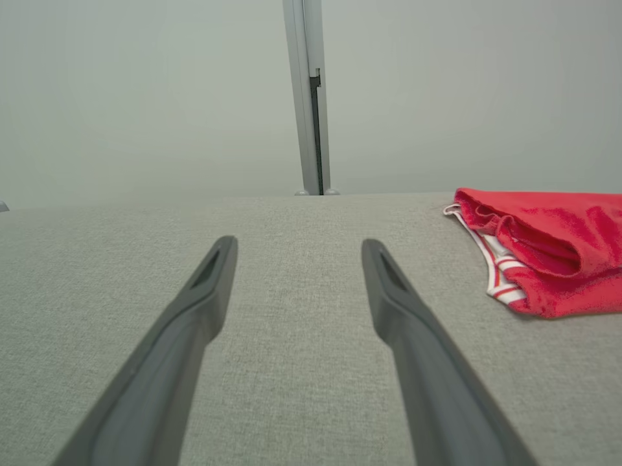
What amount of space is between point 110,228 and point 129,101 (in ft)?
1.423

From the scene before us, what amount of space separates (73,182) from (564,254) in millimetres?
1047

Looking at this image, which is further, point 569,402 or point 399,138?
point 399,138

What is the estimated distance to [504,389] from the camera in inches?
7.35

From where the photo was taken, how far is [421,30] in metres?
0.552

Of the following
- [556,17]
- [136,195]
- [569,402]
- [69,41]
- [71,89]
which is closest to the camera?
[569,402]

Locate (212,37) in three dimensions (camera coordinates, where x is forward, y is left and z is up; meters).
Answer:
(0.601, 0.192, 0.381)

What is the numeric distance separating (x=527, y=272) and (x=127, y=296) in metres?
0.335

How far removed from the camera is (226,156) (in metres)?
0.732

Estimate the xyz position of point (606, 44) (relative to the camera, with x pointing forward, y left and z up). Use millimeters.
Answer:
(519, -502, 320)

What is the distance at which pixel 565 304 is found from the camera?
0.226 m

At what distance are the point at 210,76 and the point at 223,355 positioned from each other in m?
0.604

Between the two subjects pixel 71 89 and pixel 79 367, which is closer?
pixel 79 367

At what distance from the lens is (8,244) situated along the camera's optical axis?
399 millimetres

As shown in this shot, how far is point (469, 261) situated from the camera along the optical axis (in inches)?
11.24

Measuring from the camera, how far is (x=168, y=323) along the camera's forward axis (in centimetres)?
7.2

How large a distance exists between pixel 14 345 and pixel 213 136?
56.1 cm

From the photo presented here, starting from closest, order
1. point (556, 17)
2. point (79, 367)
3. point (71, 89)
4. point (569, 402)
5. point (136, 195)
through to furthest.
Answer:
point (569, 402), point (79, 367), point (556, 17), point (71, 89), point (136, 195)

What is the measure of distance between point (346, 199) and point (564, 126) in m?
0.491

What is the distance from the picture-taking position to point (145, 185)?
808mm

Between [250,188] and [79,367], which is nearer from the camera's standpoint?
[79,367]

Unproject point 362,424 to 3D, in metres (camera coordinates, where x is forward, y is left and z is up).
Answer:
(0.177, -0.029, -0.108)

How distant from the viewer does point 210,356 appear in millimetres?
219
